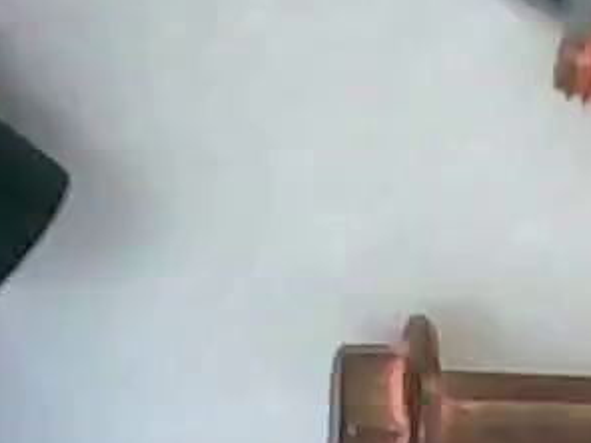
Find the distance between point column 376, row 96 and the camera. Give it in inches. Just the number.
8.0

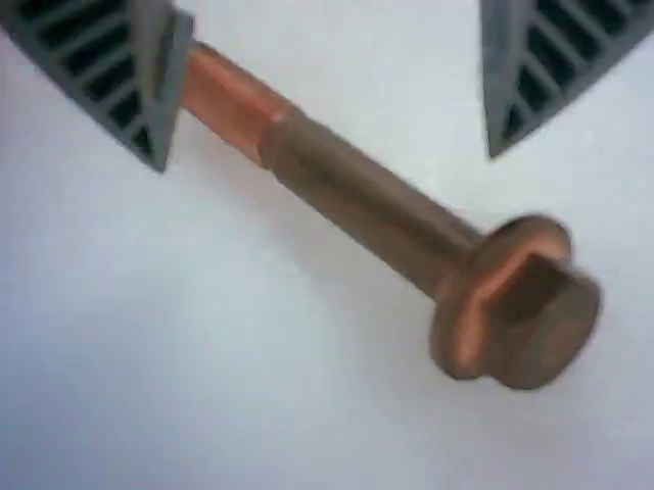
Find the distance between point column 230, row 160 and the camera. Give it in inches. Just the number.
4.9

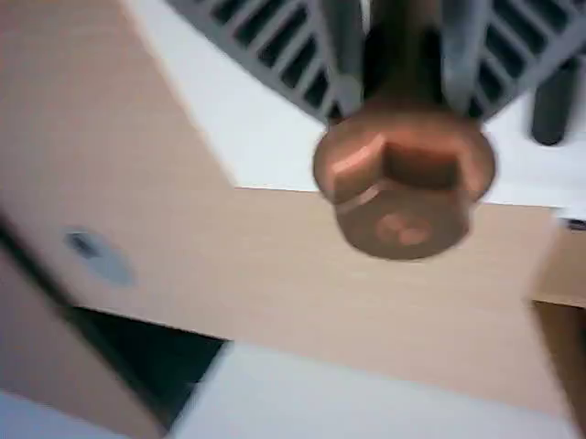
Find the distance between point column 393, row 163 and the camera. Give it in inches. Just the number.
3.1

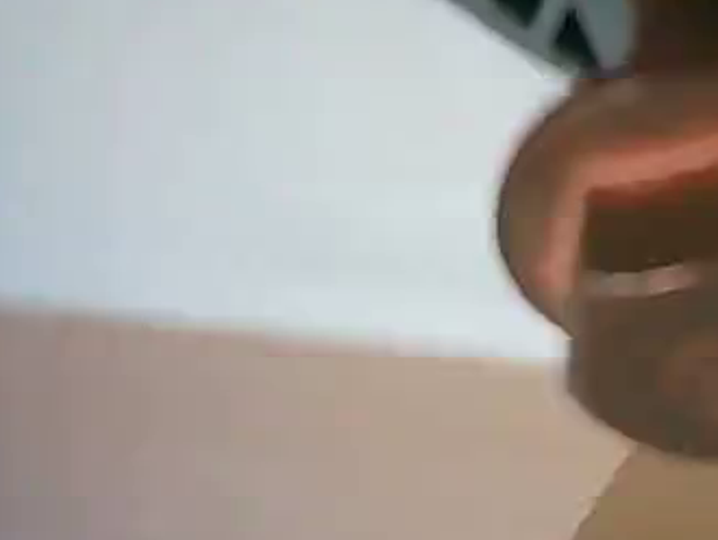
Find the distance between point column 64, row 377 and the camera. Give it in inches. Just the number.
11.1

